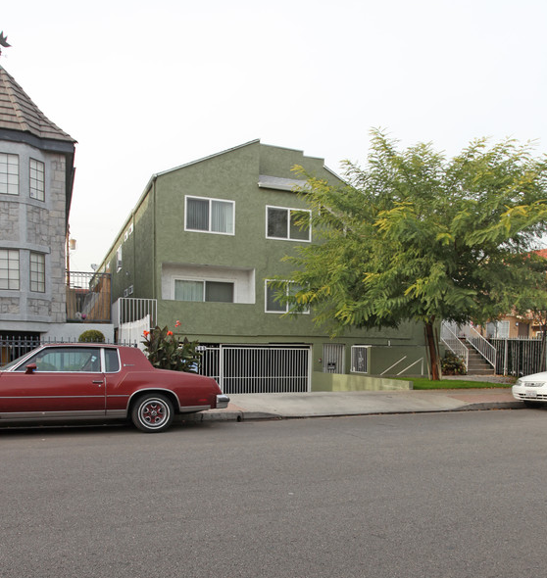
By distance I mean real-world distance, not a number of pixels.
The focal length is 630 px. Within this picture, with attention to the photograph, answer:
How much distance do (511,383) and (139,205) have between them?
15.3m

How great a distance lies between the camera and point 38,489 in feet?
21.4

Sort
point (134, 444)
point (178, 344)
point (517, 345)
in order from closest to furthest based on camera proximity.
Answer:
point (134, 444)
point (178, 344)
point (517, 345)

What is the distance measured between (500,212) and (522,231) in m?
1.10

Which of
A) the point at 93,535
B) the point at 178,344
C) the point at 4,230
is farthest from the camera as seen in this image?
the point at 4,230

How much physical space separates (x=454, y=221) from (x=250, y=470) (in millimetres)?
10165

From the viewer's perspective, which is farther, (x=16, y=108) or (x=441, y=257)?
(x=16, y=108)

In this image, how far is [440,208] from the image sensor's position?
16940 millimetres

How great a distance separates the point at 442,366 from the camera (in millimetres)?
23619

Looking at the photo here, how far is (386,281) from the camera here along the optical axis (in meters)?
16.6

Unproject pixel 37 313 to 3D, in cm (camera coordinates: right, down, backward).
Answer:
(-753, 79, -2026)

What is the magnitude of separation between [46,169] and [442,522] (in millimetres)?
18785

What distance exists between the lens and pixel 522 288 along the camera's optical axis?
16362 millimetres

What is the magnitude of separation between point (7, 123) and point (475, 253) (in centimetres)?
1477

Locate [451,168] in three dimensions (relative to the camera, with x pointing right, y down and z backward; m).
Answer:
(4.94, -3.36, -17.18)

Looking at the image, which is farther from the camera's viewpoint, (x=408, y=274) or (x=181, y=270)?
(x=181, y=270)

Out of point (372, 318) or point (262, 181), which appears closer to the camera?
point (372, 318)

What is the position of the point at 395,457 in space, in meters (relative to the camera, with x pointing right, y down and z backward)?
(1.60, 2.20, -8.26)

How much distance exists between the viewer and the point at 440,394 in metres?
16.6

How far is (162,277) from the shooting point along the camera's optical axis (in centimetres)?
2201

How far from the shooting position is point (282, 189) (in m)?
22.9

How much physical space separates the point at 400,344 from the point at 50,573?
71.0 feet

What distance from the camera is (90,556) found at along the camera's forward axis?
178 inches
